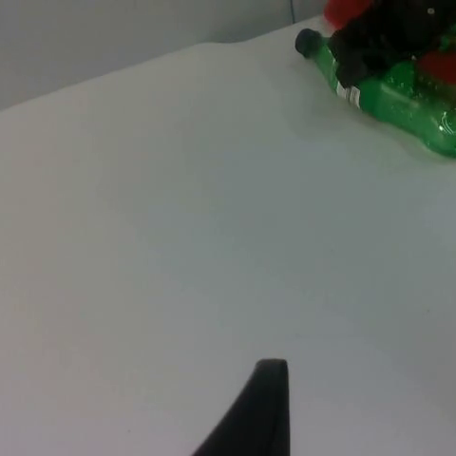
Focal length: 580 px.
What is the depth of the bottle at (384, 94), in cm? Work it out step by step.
Real size ≈ 6.1 cm
Edge pixels: (373, 115), (403, 61)
Size in the image = √((403 − 373)² + (115 − 61)²) = 62 px
Distance from the camera = focal length × real size ÷ size in the image = 580 × 6.1 ÷ 62 = 57.1 cm
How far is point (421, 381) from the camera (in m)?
0.419
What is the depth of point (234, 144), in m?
0.610
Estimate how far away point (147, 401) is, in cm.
42.7
